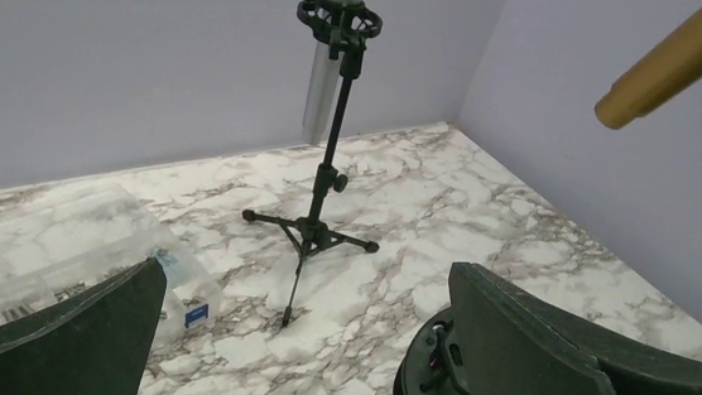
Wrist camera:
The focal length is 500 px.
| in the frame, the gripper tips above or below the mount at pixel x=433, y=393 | above |
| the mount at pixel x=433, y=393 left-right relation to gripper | right |
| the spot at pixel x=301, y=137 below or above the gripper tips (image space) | above |
